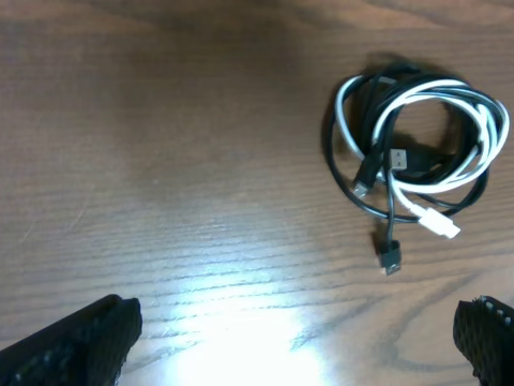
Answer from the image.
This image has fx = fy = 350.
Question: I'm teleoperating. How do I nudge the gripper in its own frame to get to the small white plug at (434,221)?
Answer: Right by 78 mm, down by 31 mm and forward by 104 mm

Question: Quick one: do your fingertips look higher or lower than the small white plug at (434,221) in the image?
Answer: Lower

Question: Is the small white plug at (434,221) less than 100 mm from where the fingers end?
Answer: No

